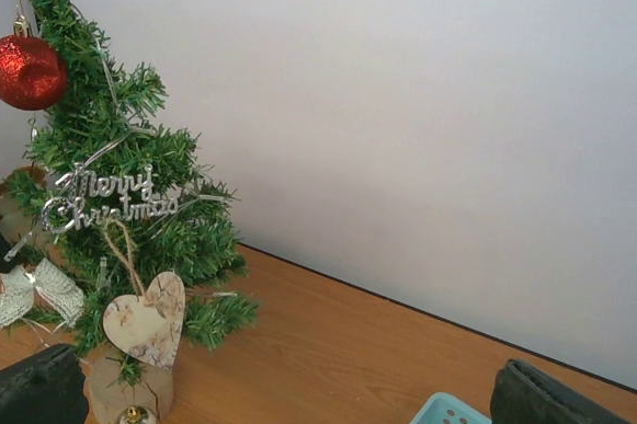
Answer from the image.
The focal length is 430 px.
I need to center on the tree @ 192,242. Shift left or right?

left

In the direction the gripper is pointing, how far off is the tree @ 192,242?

approximately 239 millimetres

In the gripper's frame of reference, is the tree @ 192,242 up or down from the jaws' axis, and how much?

107 millimetres down

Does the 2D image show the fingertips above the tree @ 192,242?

no

